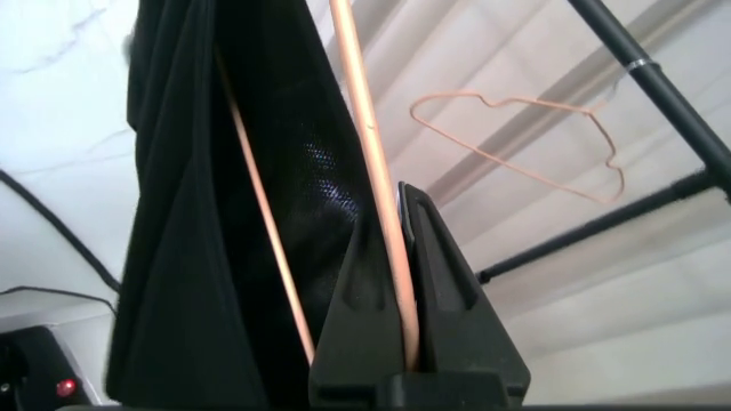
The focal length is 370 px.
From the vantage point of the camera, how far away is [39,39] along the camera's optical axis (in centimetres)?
117.3

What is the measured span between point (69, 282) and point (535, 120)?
1.225 metres

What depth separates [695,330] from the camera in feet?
2.577

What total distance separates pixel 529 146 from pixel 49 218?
1260mm

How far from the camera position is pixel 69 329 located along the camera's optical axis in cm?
72.1

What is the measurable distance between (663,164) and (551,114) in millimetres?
246

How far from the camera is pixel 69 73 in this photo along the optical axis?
1164mm

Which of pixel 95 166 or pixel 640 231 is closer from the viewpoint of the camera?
pixel 640 231

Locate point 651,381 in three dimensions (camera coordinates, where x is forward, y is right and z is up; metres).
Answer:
(0.878, 0.700, -0.425)

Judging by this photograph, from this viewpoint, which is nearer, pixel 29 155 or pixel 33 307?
pixel 33 307

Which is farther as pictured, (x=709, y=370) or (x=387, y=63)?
(x=387, y=63)

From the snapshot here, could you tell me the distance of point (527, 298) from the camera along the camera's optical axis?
106.4cm

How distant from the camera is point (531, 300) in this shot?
105.5 cm

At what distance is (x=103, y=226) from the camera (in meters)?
1.013

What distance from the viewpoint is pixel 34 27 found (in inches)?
46.47

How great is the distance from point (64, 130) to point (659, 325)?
166.5cm

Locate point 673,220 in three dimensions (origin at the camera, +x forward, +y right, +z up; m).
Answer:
(0.762, 0.652, -0.030)

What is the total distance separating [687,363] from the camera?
2.668 feet

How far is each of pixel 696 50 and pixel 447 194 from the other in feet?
2.086

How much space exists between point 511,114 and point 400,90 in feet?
1.172

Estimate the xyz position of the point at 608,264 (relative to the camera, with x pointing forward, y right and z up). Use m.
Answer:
(0.879, 0.592, -0.139)
